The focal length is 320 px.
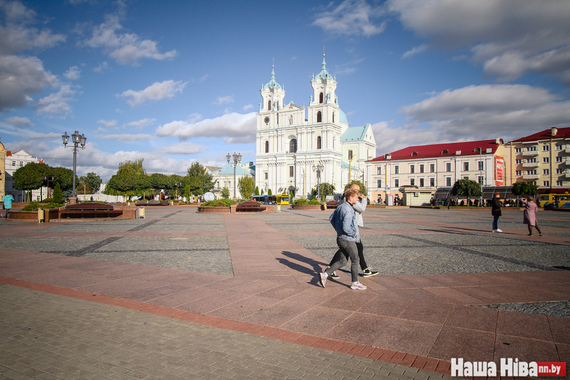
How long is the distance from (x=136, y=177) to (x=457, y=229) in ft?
239

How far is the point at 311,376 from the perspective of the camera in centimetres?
291

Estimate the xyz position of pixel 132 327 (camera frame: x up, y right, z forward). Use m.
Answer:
(-1.66, -1.85, 3.93)

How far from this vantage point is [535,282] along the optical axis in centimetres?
587

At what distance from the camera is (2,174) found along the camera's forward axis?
6066 centimetres

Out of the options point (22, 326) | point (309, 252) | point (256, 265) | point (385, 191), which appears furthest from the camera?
point (385, 191)

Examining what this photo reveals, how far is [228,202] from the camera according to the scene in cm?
2877

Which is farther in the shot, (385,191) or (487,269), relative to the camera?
(385,191)

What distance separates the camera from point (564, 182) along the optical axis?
2281 inches

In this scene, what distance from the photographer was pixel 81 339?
141 inches

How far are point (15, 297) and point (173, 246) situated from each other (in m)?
4.95

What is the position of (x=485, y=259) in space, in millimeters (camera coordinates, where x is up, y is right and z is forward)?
(-1699, 4931, 7996)

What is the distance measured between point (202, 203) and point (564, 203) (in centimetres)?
4454

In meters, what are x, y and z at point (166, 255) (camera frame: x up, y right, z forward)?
(-1.70, -3.10, 8.47)

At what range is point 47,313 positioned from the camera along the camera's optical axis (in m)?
4.36

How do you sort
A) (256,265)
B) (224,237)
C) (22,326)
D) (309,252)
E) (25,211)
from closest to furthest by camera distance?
(22,326)
(256,265)
(309,252)
(224,237)
(25,211)

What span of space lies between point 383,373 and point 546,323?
2.50m

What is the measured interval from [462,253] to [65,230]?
15041 millimetres

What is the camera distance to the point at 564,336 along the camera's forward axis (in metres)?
3.61

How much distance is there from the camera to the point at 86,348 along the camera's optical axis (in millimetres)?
3406

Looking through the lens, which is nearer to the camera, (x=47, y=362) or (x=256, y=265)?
(x=47, y=362)

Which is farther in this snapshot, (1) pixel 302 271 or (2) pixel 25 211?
(2) pixel 25 211

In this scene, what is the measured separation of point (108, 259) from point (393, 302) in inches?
261
